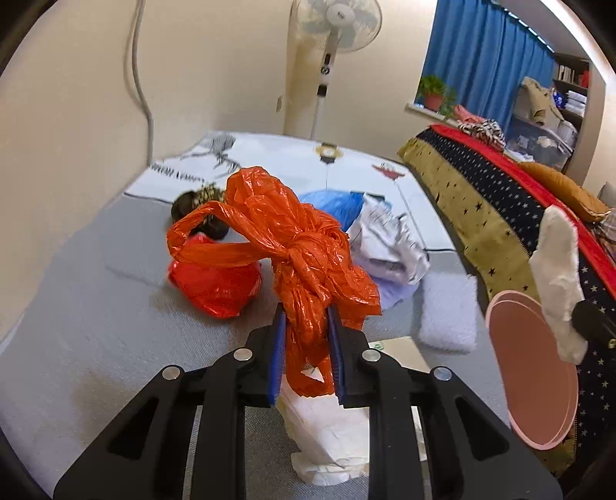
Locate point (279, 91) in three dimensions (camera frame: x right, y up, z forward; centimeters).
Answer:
(-14.5, 82.2, 101.1)

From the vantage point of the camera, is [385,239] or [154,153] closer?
[385,239]

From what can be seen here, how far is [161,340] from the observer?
143 millimetres

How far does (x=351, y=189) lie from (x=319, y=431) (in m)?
0.338

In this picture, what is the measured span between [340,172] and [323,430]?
15.64 inches

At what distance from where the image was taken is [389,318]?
19.5cm

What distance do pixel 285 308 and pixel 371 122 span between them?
153.2 cm

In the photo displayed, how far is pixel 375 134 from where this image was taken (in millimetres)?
1368

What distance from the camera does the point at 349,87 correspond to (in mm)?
1170

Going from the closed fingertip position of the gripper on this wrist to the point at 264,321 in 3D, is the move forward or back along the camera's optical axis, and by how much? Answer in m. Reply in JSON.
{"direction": "forward", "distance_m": 0.045}

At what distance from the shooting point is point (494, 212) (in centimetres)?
43.6

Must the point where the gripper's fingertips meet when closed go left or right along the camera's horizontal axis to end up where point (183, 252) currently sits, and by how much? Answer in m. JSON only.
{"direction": "left", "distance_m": 0.068}

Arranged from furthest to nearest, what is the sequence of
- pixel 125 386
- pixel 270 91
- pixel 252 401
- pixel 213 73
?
pixel 270 91
pixel 213 73
pixel 125 386
pixel 252 401

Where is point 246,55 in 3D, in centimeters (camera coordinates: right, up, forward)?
(-18.2, 57.7, 50.5)

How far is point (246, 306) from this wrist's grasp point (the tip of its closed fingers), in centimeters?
7.2

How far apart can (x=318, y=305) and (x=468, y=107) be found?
246.8 cm

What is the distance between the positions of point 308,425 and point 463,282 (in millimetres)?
205

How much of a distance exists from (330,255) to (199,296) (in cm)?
9.6

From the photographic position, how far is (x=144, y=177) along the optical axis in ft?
0.935

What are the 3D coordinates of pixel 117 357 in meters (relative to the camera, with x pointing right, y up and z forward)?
(-0.141, -0.078, 0.120)

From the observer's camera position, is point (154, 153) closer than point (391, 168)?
Yes

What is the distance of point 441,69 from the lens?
4.533 feet

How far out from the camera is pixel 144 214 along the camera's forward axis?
0.239m

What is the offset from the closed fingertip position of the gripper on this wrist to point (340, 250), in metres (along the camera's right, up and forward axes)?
(0.019, 0.035, 0.007)

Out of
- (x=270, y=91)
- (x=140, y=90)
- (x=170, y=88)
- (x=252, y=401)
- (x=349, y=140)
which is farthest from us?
(x=349, y=140)

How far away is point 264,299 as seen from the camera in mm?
191
